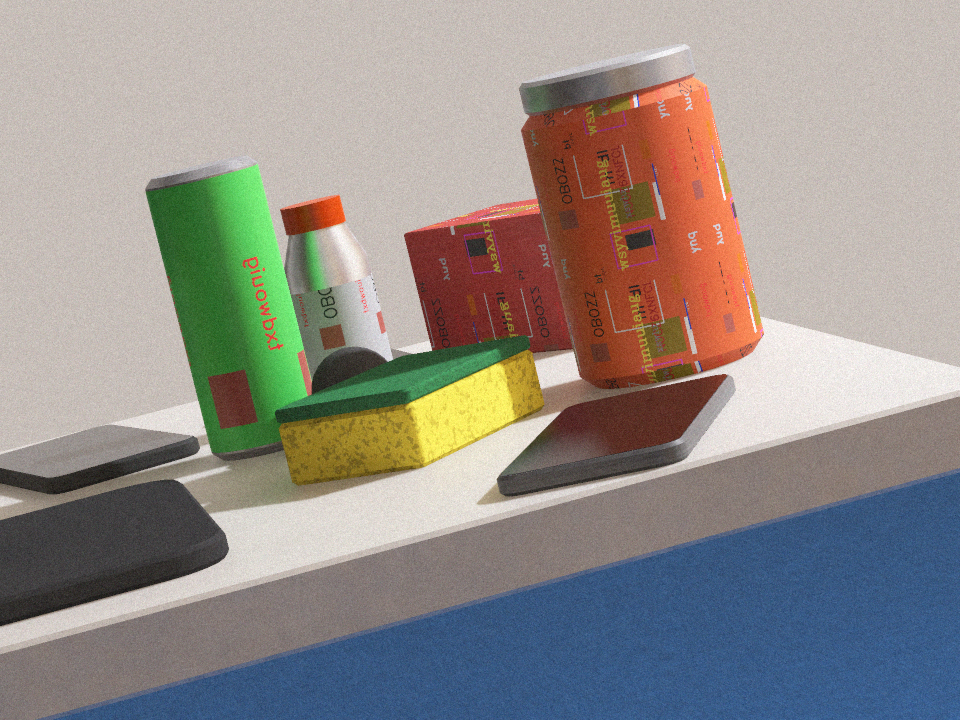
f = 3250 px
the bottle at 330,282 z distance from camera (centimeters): 157
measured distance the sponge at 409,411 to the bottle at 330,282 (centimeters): 25
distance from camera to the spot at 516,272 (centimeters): 162
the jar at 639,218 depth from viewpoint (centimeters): 140
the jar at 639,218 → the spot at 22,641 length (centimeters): 37
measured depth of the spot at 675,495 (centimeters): 119
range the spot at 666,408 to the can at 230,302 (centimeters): 28
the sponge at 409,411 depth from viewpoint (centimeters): 133
